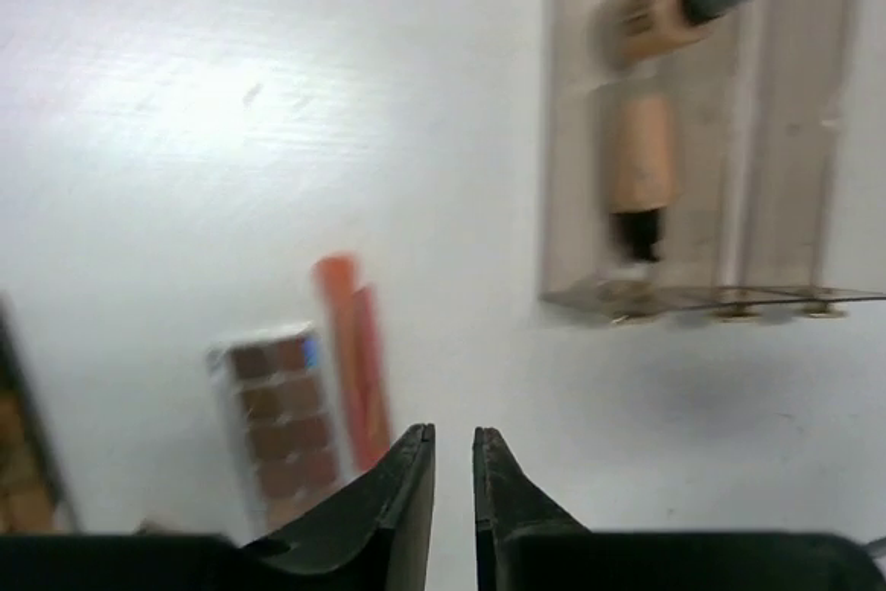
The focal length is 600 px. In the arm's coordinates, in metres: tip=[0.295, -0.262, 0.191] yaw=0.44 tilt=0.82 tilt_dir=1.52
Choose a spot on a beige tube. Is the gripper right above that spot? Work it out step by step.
Beige tube: at (643, 153)
Going straight down, the gripper lands at: (313, 347)
Gap right in the picture ≈ 0.173 m
Gap up in the picture ≈ 0.101 m
Picture right, in the arm's axes = (cos(yaw), sin(yaw)) = (cos(0.44), sin(0.44)) = (0.905, 0.426)
Picture up, in the arm's axes = (-sin(yaw), cos(yaw)) = (-0.426, 0.905)
Move = gap right × picture right + gap up × picture up = 0.173 × (0.905, 0.426) + 0.101 × (-0.426, 0.905) = (0.114, 0.165) m
Target = tip + move = (0.295, -0.262) + (0.114, 0.165) = (0.409, -0.097) m
Distance to move = √(0.114² + 0.165²) = 0.201 m
Lined up (within 0.02 m)? 0.201 ≥ 0.02, so no
